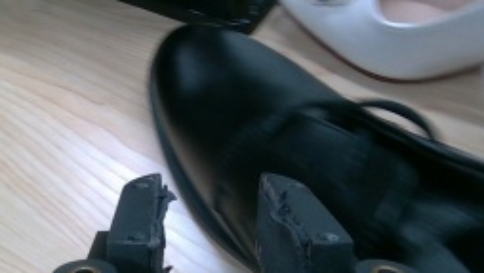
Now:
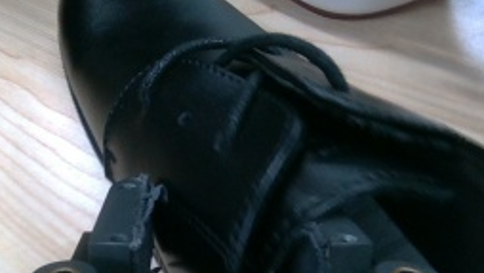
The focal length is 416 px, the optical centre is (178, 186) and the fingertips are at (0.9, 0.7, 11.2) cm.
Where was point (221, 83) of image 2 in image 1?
[335, 134]
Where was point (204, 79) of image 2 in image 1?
[319, 131]
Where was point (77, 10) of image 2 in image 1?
[170, 67]
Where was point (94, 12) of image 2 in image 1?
[188, 69]
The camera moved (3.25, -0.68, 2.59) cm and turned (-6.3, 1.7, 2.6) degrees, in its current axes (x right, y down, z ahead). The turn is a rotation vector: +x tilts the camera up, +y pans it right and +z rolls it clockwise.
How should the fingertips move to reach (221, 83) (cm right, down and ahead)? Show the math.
Match in image 1: (335, 134)
Lens distortion: small
With the camera's turn undone = (335, 134) rotated by (6.3, -1.7, -2.6) degrees = (321, 81)
Disparity in x = 321 - 221 = 100 px
Pixels from centre = 321 - 178 = 143 px
Depth = (focal length * move right - pixels from centre * move ahead) / disparity = (416 * 3.25 - 143 * 2.59) / 100 = (1352 - 370.37) / 100 = 981.63 / 100 = 9.8 cm
Right of the camera = (x - centre x) * depth / focal length = (221 - 178) * 9.8 / 416 = 1.0 cm
Down from the camera = (y - centre y) * depth / focal length = (83 - 186) * 9.8 / 416 = -2.4 cm
Offset = (right, down, depth) - fingertips = (1.0, -2.4, 9.8) - (0.9, 0.7, 11.2) = (0.1, -3.1, -1.4) cm
Would closing now pinch that exact spot? no
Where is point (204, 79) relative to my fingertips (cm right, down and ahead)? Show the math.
Match in image 1: (319, 131)
Lens distortion: small
With the camera's turn undone = (319, 131) rotated by (6.3, -1.7, -2.6) degrees = (305, 78)
Disparity in x = 305 - 204 = 101 px
Pixels from centre = 305 - 178 = 127 px
Depth = (focal length * move right - pixels from centre * move ahead) / disparity = (416 * 3.25 - 127 * 2.59) / 101 = (1352 - 328.93) / 101 = 1023.07 / 101 = 10.1 cm
Right of the camera = (x - centre x) * depth / focal length = (204 - 178) * 10.1 / 416 = 0.6 cm
Down from the camera = (y - centre y) * depth / focal length = (79 - 186) * 10.1 / 416 = -2.6 cm
Offset = (right, down, depth) - fingertips = (0.6, -2.6, 10.1) - (0.9, 0.7, 11.2) = (-0.3, -3.3, -1.1) cm
Would closing now pinch that exact spot? no
